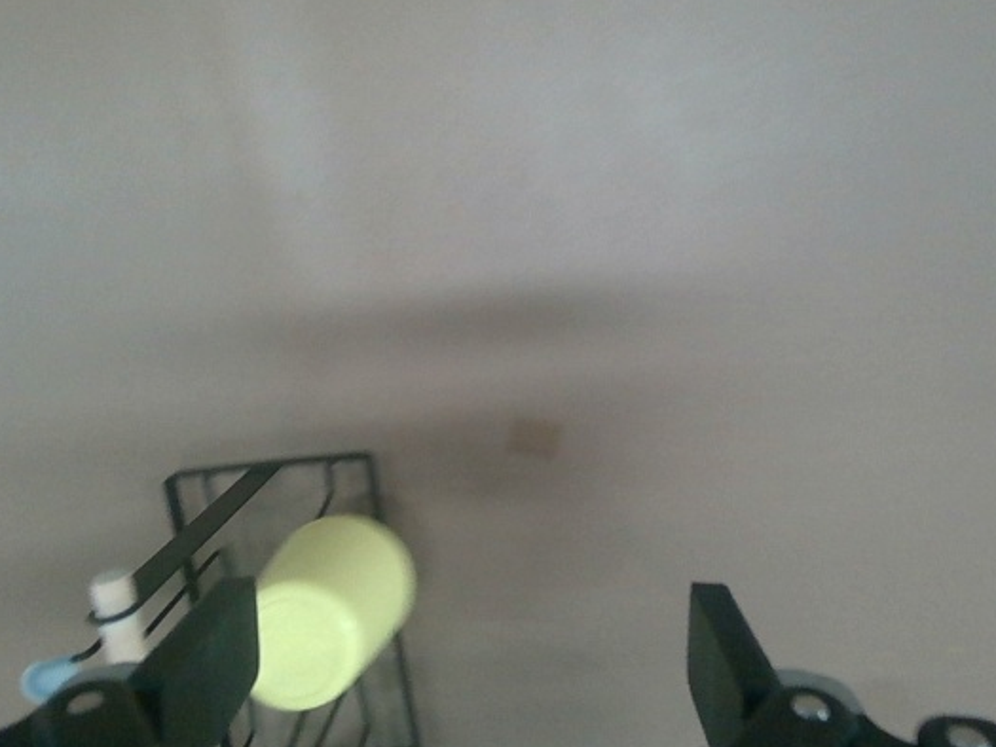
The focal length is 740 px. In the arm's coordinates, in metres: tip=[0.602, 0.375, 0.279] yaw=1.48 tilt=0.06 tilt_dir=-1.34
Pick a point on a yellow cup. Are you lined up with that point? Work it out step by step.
Yellow cup: at (336, 588)
Where the gripper would land: (531, 366)
Gap right in the picture ≈ -0.080 m
Gap up in the picture ≈ -0.073 m
Picture right, in the arm's axes = (cos(yaw), sin(yaw)) = (cos(1.48), sin(1.48)) = (0.091, 0.996)
Picture up, in the arm's axes = (-sin(yaw), cos(yaw)) = (-0.996, 0.091)
Move = gap right × picture right + gap up × picture up = -0.080 × (0.091, 0.996) + (-0.073) × (-0.996, 0.091) = (0.065, -0.086) m
New position = tip + move = (0.602, 0.375) + (0.065, -0.086) = (0.667, 0.289) m
Length of the move = √(0.065² + (-0.086)²) = 0.108 m
Lined up (within 0.02 m)? 0.108 ≥ 0.02, so no
